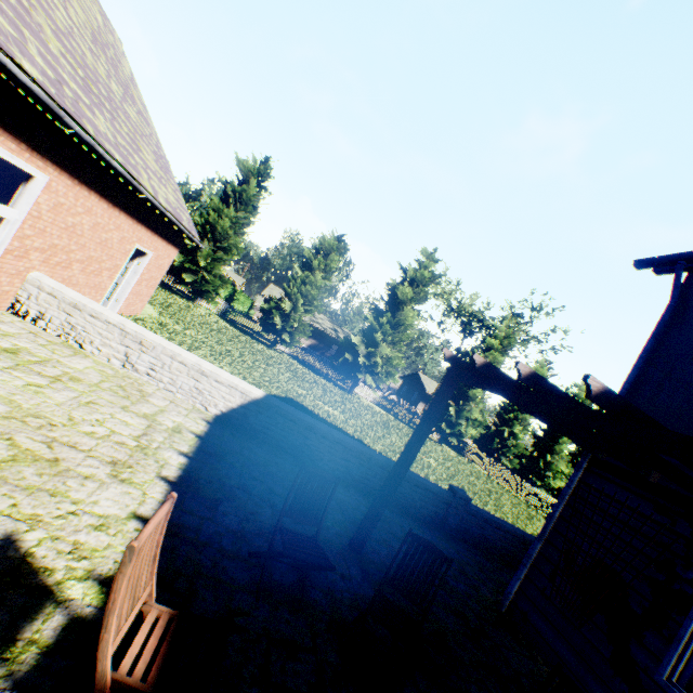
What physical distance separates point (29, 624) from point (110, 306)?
9961 millimetres

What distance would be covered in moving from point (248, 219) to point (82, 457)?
2509 cm

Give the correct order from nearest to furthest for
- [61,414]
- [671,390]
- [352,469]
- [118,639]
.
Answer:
[118,639] < [61,414] < [671,390] < [352,469]

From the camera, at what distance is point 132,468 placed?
3994 mm

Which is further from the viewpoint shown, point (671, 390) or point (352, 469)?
point (352, 469)

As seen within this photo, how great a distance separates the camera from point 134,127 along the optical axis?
878cm

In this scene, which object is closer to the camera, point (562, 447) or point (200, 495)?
point (200, 495)

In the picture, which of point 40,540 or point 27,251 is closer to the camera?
point 40,540

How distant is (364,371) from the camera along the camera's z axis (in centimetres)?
2739

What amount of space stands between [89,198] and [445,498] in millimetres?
9720

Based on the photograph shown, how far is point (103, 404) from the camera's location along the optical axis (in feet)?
16.3

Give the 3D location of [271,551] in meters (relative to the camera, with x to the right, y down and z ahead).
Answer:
(-0.72, 1.98, 3.34)

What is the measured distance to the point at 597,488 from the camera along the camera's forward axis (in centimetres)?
563

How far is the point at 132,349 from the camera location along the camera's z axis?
6.58 metres

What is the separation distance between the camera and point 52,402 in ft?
14.2

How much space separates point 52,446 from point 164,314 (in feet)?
40.3

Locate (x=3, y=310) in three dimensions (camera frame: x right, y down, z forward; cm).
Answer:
(-598, -63, 605)

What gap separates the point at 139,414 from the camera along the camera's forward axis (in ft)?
17.3

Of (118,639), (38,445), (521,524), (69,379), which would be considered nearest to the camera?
(118,639)

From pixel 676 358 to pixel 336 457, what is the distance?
6.30 meters

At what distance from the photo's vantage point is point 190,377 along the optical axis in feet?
22.4

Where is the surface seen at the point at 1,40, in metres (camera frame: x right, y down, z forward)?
(-3.59, -3.18, 3.61)

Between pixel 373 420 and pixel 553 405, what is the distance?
17223 millimetres
